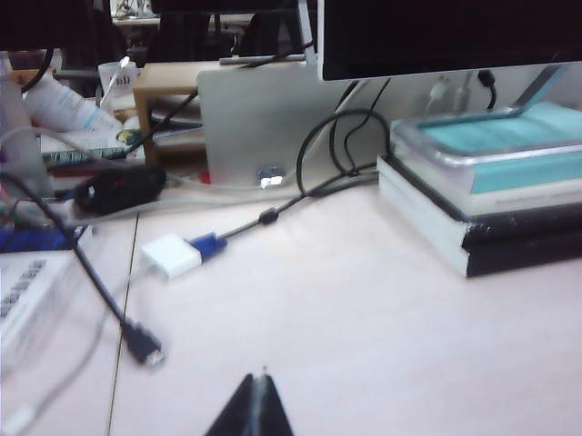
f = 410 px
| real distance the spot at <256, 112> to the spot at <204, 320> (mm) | 306 |
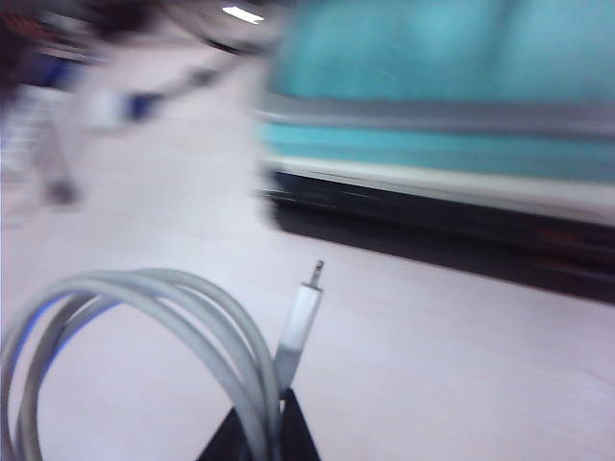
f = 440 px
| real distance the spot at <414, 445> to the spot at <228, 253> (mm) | 236 |
